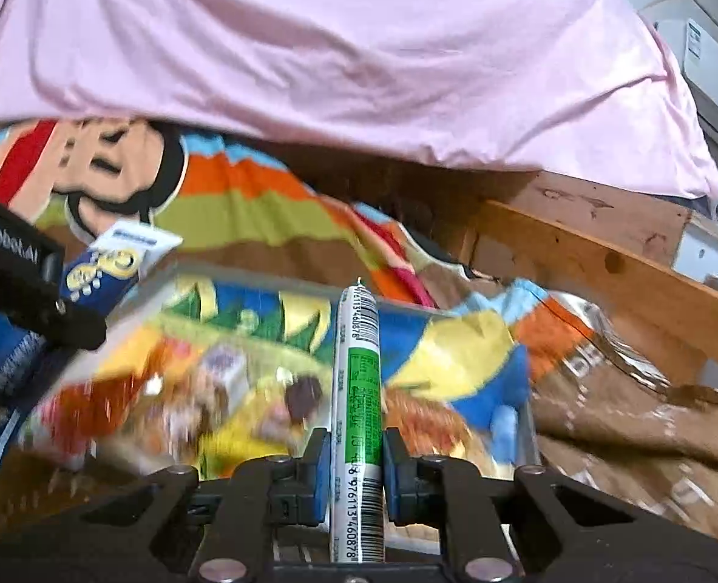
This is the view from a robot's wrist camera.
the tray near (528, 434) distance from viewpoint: 28.3 cm
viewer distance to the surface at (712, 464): 19.5 cm
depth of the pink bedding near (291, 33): 58.5 cm
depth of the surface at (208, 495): 8.1 cm
